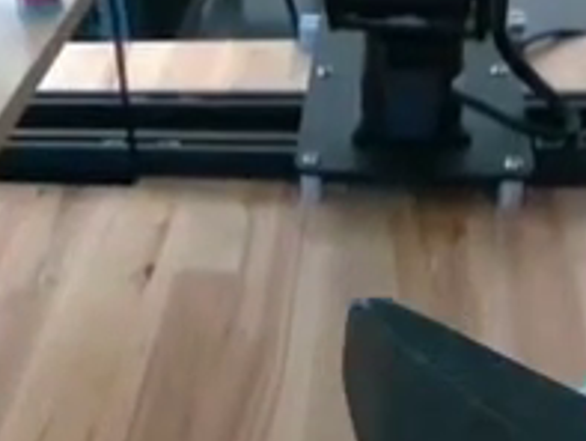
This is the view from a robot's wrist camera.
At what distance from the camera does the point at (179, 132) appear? 59.4 centimeters
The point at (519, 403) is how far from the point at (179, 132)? 52.2 centimeters
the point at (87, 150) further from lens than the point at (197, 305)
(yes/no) Yes
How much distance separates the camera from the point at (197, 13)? 232.3 centimeters
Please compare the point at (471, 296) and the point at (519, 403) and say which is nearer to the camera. The point at (519, 403)
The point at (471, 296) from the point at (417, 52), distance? 13.2 centimeters
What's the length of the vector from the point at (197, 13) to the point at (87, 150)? 181.5 centimeters
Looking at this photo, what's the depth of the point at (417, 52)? 52.6 centimeters
